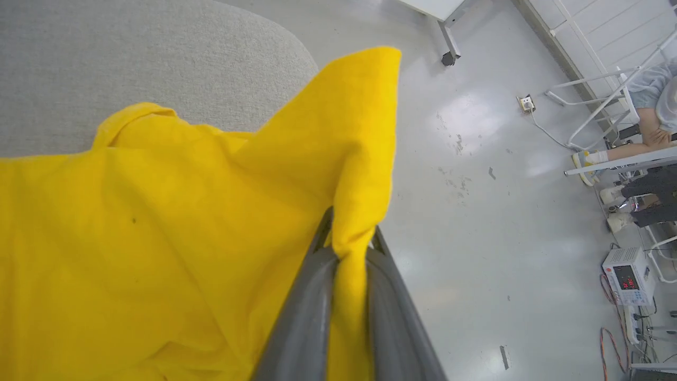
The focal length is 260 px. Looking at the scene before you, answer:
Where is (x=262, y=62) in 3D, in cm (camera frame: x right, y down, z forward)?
(-8.1, -13.4, 27.4)

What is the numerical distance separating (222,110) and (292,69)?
112 mm

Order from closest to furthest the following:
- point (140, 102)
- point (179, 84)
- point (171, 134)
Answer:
point (171, 134), point (140, 102), point (179, 84)

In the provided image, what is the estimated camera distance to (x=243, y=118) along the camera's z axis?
0.770ft

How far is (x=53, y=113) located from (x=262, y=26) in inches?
8.85

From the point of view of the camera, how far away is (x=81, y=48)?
181mm

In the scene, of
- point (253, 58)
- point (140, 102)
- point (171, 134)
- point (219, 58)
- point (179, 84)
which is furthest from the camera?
point (253, 58)

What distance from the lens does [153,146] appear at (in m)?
0.159

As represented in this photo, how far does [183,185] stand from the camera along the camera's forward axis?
141 mm

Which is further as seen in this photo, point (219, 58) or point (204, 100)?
point (219, 58)

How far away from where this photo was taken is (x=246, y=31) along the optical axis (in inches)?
11.09

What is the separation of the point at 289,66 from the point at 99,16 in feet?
0.557

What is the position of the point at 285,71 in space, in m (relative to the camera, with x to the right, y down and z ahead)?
(-0.060, -0.133, 0.291)

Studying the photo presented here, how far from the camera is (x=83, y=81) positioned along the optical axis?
6.84 inches

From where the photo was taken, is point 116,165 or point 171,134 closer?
point 116,165

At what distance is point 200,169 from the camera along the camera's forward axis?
0.472 feet

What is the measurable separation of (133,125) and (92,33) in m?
0.102

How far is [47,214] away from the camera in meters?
0.126

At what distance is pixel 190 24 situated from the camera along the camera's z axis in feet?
0.796

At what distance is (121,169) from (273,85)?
170 millimetres

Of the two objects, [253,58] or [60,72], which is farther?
[253,58]

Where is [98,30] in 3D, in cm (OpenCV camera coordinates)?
(-18.8, -12.5, 19.2)

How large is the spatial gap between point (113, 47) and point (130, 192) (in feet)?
0.457
